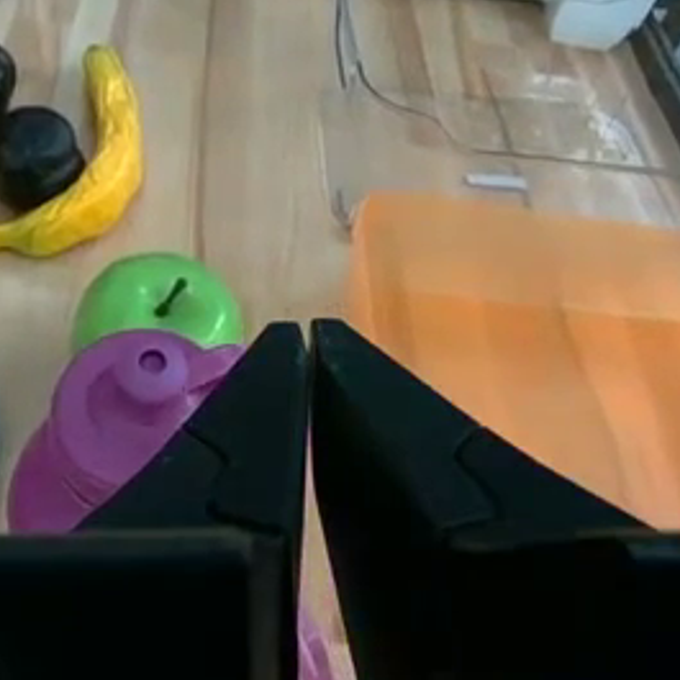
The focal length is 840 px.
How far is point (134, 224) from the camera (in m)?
0.483
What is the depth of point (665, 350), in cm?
47.5
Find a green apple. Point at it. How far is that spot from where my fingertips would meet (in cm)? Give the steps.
Where the fingertips would meet: at (323, 366), depth ~ 10.9 cm
Green apple: at (157, 291), depth ~ 36.8 cm
Ahead = object depth - fingertip depth = 36.8 - 10.9 = 25.9 cm
Right of the fingertips ~ -4.8 cm
Down from the fingertips ~ 1.1 cm
Distance = sqrt(ahead**2 + right**2 + down**2) = sqrt(25.9**2 + (-4.8)**2 + 1.1**2) = 26.4 cm
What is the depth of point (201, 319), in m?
0.361
